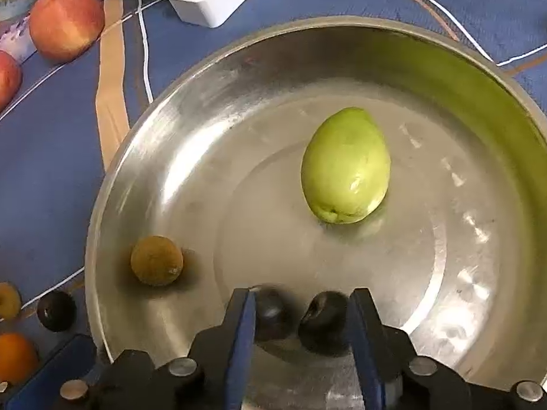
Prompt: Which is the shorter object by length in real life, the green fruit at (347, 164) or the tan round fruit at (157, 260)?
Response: the tan round fruit

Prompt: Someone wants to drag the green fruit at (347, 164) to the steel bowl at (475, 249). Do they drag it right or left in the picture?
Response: right

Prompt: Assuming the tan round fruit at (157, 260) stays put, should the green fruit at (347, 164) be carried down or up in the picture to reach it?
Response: down

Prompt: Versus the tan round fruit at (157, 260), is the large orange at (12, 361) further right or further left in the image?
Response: left

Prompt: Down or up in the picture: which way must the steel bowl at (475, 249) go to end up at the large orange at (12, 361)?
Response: down

